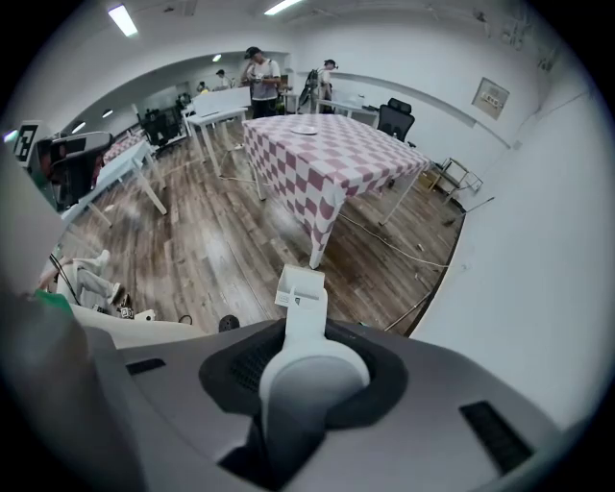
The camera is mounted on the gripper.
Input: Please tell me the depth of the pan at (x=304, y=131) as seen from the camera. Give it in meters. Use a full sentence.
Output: The distance from the camera to the pan at (x=304, y=131) is 0.659 meters.
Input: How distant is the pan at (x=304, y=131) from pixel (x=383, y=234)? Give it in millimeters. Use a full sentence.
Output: A string stretched from pixel (x=383, y=234) to the pan at (x=304, y=131) would measure 1125 millimeters.
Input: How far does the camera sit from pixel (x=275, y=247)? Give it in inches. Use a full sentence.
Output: Along the camera's viewing axis, pixel (x=275, y=247) is 44.8 inches out.
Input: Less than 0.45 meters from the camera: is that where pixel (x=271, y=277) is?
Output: No
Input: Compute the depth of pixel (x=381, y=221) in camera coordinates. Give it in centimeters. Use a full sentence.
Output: In this image, the depth of pixel (x=381, y=221) is roughly 136.3 centimeters.
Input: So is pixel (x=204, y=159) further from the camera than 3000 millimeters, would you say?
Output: No
